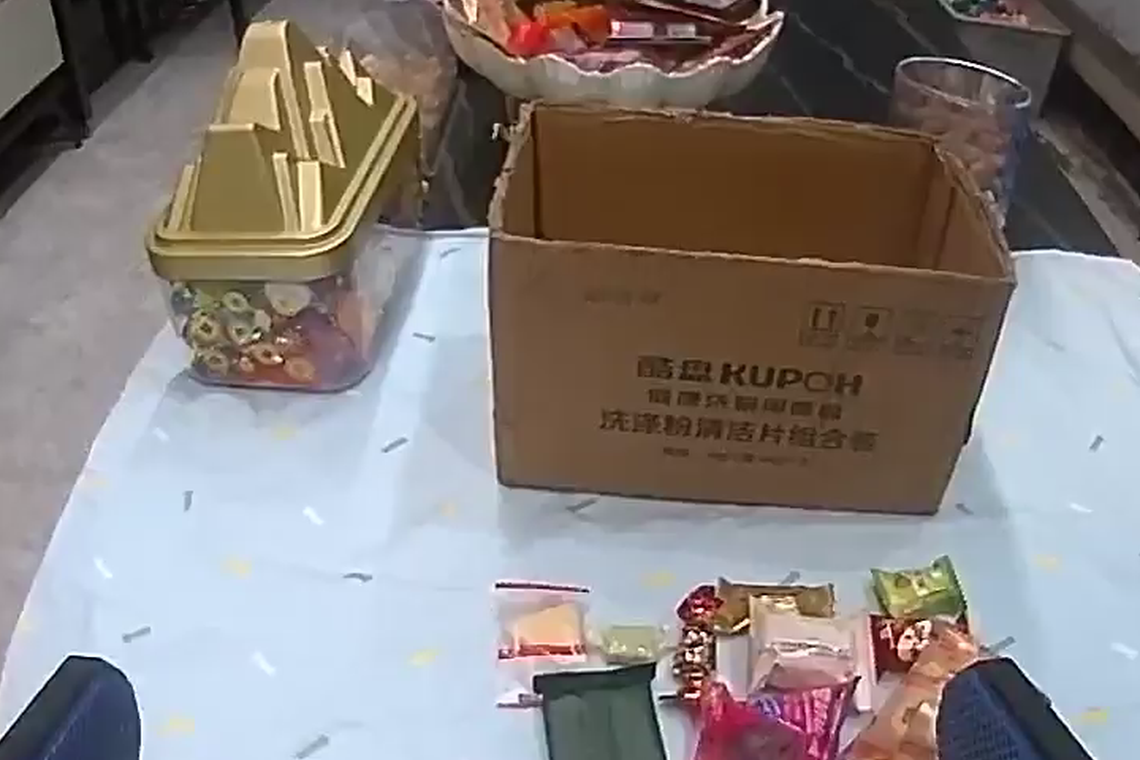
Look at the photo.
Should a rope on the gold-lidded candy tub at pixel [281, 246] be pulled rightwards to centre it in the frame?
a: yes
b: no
a
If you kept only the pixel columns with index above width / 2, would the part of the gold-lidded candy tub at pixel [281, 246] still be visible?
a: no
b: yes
a
